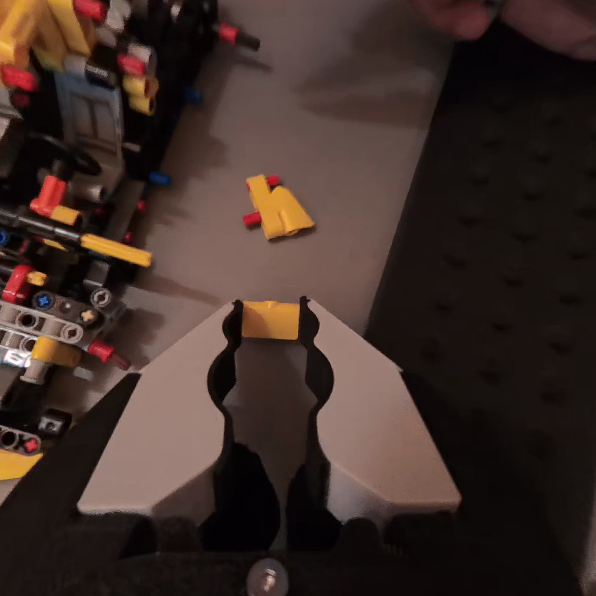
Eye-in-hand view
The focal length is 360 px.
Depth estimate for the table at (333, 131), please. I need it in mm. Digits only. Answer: 197
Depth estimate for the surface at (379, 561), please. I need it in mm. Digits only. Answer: 49
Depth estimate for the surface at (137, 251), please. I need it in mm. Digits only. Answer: 121
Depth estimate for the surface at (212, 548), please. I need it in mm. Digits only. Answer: 129
